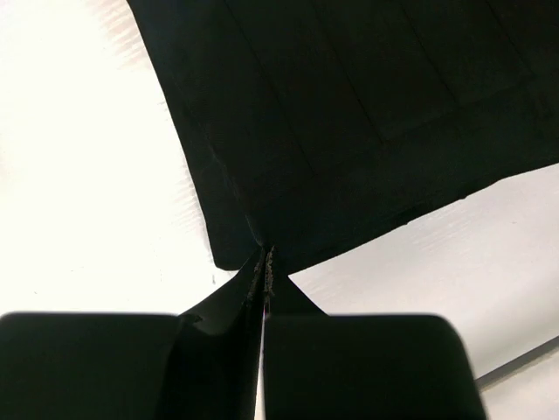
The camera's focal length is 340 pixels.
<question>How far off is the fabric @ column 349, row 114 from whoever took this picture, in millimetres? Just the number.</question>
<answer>228</answer>
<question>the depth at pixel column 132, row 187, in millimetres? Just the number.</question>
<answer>236</answer>
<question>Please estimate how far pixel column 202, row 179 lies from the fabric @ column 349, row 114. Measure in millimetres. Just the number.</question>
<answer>111</answer>
